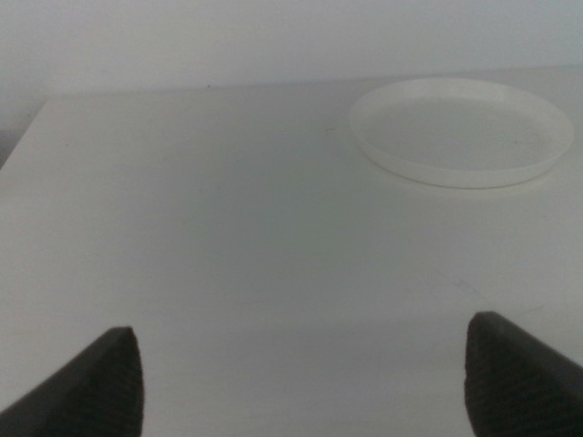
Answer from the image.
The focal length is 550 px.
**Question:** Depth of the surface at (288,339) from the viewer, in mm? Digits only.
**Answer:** 309

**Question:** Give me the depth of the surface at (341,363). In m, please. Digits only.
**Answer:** 0.294

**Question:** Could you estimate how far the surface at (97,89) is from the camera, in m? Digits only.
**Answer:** 0.611

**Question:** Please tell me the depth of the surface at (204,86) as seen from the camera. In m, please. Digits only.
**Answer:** 0.618

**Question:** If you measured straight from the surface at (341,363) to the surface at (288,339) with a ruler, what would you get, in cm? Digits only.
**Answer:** 3.4

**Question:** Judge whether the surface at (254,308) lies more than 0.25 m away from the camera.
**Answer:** Yes

